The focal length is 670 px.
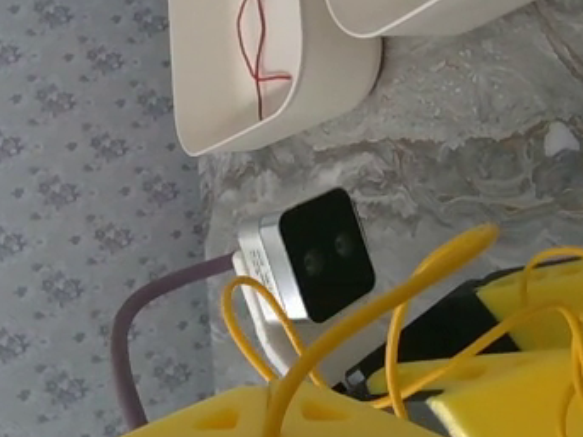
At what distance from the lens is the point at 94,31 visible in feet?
2.748

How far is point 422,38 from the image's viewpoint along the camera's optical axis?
1.442 ft

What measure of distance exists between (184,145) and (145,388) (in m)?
0.345

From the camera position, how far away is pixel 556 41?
347 millimetres

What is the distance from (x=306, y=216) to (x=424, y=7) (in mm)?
144

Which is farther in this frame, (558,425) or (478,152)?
(478,152)

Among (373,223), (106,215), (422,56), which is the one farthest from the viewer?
(106,215)

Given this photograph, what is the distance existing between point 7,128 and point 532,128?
2.059 ft

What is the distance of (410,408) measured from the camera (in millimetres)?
177

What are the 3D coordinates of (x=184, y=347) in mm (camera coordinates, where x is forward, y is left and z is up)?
(849, 136, -162)

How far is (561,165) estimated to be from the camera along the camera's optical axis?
0.351 metres

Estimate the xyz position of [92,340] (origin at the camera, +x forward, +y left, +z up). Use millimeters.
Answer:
(795, 238, -145)

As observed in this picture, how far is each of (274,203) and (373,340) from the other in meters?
0.412

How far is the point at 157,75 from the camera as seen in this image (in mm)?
872

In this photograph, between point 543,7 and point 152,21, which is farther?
point 152,21

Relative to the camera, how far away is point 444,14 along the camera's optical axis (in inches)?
13.28

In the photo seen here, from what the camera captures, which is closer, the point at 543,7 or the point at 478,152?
the point at 543,7

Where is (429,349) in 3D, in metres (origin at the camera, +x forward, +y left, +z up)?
(0.243, -0.049, -0.046)

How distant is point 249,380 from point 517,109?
1.437 feet

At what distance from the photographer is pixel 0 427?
0.737 meters

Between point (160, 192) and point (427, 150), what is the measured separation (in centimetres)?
48.9

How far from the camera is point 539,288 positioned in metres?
0.231

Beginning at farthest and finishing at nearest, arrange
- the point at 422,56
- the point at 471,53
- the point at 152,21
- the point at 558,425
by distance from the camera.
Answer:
the point at 152,21 → the point at 422,56 → the point at 471,53 → the point at 558,425
